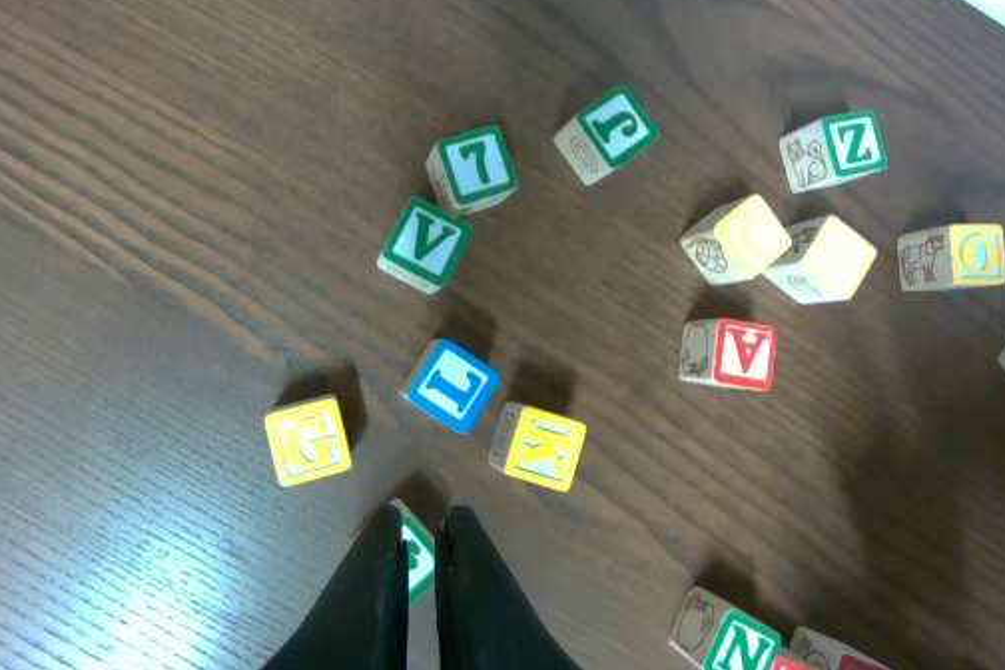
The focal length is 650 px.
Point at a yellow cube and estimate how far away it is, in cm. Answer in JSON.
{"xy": [302, 423], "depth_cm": 26.2}
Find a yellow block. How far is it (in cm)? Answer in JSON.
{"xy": [980, 270], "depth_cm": 31.0}
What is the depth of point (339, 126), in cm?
30.3
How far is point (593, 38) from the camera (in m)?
0.323
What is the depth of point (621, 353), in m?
0.314
